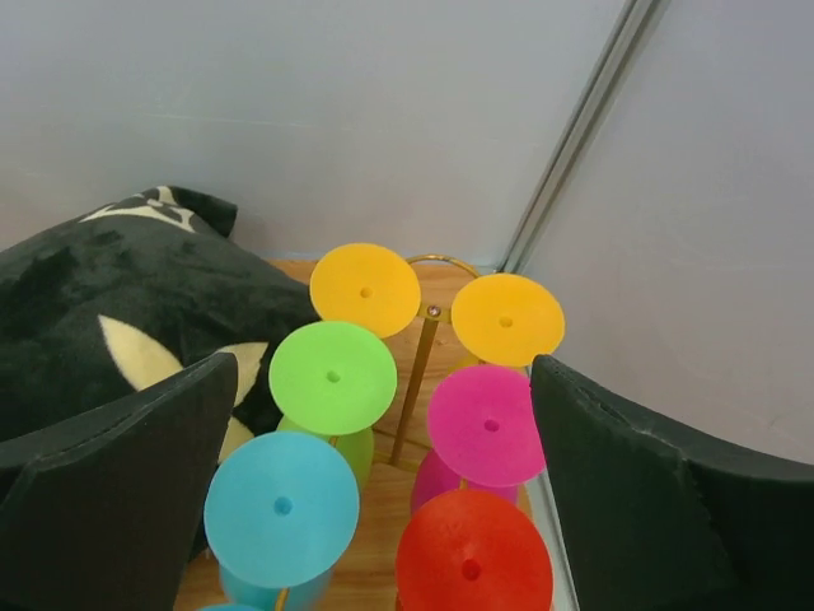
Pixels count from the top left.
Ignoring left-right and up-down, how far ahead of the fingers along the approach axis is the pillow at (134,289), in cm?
20.7 centimetres
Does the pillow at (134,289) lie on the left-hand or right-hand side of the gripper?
left
